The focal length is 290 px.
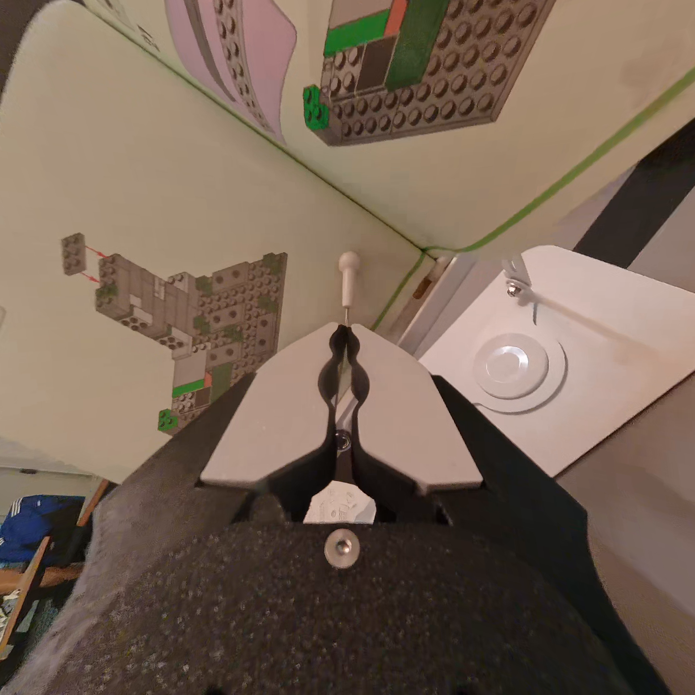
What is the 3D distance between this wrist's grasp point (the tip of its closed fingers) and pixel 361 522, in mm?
223

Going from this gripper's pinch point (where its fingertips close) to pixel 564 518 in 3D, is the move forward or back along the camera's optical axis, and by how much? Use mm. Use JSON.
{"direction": "back", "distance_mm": 86}

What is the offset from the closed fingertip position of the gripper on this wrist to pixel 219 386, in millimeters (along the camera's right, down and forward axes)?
(-66, 30, 11)

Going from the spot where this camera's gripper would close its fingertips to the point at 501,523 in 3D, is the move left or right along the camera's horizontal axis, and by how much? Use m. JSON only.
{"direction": "right", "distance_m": 0.031}

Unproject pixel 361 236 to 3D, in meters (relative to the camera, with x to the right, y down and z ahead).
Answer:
(0.007, -0.055, 0.144)

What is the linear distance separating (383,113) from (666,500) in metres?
0.26

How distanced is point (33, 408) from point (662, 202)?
44.3 centimetres

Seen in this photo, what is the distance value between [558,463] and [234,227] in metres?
0.27

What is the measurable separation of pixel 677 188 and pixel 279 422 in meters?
0.35

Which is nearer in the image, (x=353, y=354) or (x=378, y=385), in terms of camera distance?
(x=378, y=385)

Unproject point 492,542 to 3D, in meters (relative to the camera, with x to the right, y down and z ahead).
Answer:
(0.027, 0.036, 0.054)

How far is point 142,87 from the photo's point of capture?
0.395 ft

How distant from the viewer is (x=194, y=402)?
0.15m

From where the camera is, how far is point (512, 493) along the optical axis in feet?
0.20

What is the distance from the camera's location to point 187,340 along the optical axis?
0.487ft

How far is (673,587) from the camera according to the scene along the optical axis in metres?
0.16

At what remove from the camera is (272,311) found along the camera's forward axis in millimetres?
150

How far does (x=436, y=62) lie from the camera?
0.239ft

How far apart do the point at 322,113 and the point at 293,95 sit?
0.037ft

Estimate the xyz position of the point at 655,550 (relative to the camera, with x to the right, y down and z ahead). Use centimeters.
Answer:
(18.1, 12.0, 17.2)

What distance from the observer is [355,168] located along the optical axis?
11.2 cm

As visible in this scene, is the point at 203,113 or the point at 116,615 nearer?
the point at 116,615

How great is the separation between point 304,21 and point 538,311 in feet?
0.90

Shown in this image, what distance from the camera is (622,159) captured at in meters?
0.07

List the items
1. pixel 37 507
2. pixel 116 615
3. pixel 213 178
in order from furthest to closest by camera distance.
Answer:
pixel 37 507
pixel 213 178
pixel 116 615

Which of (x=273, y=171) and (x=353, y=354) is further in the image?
(x=273, y=171)

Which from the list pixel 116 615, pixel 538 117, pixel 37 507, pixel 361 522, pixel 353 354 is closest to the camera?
pixel 116 615
